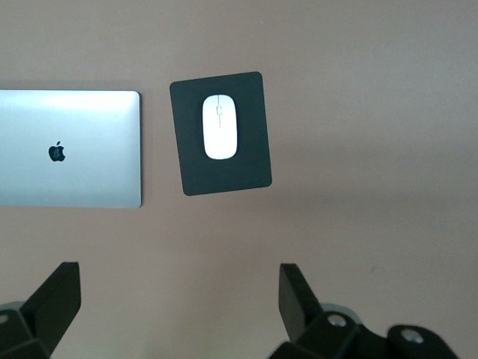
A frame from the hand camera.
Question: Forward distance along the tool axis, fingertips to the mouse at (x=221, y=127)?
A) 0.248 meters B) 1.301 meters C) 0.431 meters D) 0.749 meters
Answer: C) 0.431 meters

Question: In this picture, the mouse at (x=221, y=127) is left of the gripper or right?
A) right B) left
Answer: A) right

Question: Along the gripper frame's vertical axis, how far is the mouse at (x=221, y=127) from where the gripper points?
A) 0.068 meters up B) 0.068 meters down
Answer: A) 0.068 meters up

